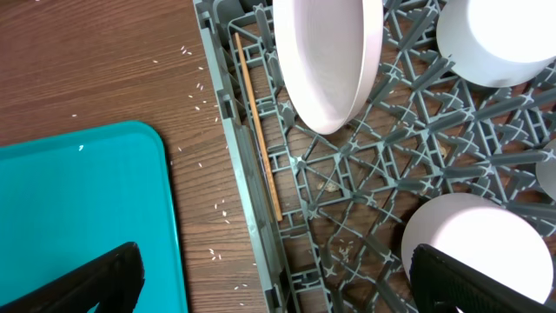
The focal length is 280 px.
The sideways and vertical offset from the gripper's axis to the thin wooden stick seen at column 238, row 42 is 1.9 inches to the left and 2.1 inches up.
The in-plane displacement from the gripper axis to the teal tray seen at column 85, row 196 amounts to 10.3 inches to the left and 5.5 inches down.
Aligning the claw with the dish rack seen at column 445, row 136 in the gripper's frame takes 7.6 inches to the right and 1.6 inches down.
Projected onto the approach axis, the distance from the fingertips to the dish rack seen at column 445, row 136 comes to 9.1 inches.
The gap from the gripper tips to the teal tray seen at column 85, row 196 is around 15.4 inches.
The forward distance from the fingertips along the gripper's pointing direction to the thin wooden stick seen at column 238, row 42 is 12.3 inches.
